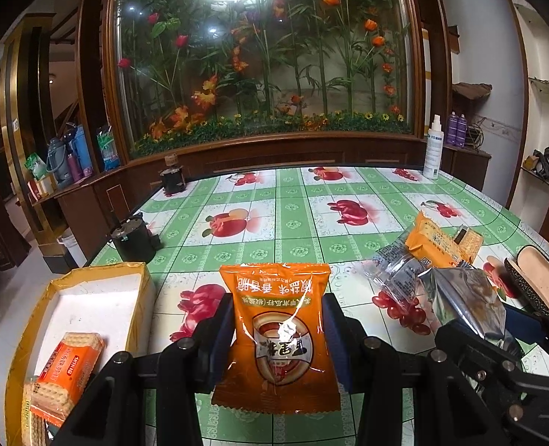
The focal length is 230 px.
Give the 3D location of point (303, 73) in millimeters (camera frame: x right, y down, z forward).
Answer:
(156, -831, 1068)

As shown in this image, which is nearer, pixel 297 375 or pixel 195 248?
pixel 297 375

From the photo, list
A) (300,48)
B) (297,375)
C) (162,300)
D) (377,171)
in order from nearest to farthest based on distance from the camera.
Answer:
(297,375) → (162,300) → (377,171) → (300,48)

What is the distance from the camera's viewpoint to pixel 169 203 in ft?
1.58

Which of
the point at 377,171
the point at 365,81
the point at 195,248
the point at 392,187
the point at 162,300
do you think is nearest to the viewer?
the point at 162,300

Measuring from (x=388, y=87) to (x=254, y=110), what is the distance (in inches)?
32.70

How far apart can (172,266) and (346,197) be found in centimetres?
33.1

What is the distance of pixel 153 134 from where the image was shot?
3.783 feet

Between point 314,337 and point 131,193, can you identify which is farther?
point 131,193

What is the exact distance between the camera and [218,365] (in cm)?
7.5

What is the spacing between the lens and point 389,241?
298mm

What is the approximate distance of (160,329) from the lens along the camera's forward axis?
0.20 metres

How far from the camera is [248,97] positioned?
3.659 ft

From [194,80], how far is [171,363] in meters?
1.33

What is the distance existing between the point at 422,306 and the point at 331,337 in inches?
6.74

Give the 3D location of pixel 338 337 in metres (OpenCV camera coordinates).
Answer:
(0.026, 0.046, 0.082)

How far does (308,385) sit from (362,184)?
45.8cm

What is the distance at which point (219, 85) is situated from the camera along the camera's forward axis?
1044 mm

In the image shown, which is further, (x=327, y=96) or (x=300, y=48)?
(x=327, y=96)

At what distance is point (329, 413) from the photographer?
0.405 ft

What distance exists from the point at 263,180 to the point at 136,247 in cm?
32.9

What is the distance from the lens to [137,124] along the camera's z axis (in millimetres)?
1127

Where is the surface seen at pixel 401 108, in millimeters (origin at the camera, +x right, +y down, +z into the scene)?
(773, -726, 1128)
